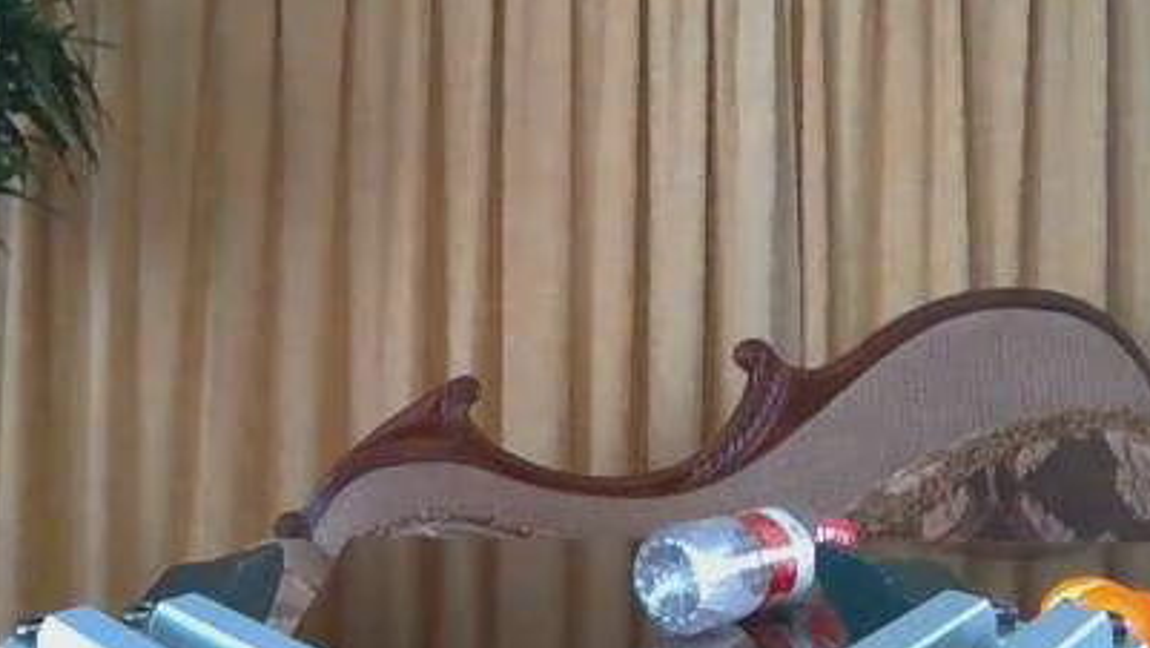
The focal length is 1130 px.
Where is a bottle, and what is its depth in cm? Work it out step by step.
Location: (704, 574)
Endpoints: (712, 519), (737, 619)
Span in the image = sqrt((737 - 712)^2 + (619 - 519)^2) = 103 px
Physical span ≈ 6.0 cm
Distance from the camera = focal length * physical span / span in the image = 1130 * 6.0 / 103 = 65.8 cm
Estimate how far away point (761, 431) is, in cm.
214.0
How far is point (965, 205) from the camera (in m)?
2.696
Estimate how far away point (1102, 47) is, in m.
2.720
